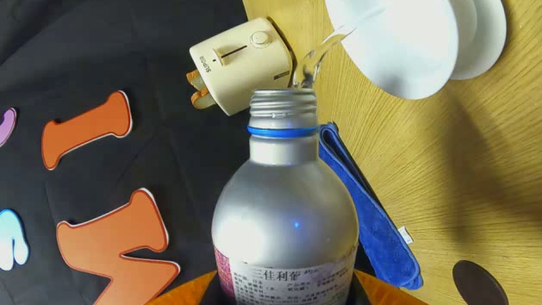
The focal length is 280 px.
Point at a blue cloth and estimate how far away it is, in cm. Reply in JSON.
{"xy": [391, 258], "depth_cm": 40.8}
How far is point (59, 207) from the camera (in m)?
0.516
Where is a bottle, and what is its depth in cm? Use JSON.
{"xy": [284, 232], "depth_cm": 9.0}
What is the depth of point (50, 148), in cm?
50.8
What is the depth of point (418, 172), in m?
0.257
